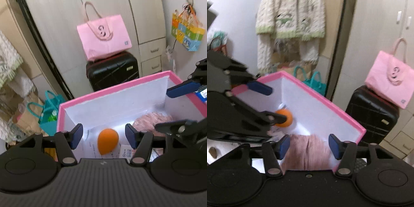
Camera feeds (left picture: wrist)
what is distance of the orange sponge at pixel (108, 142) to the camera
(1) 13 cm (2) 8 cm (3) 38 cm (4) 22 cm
(4)

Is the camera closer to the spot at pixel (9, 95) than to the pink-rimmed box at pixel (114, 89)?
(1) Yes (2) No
(2)

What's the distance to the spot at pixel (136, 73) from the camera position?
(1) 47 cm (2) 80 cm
(2)

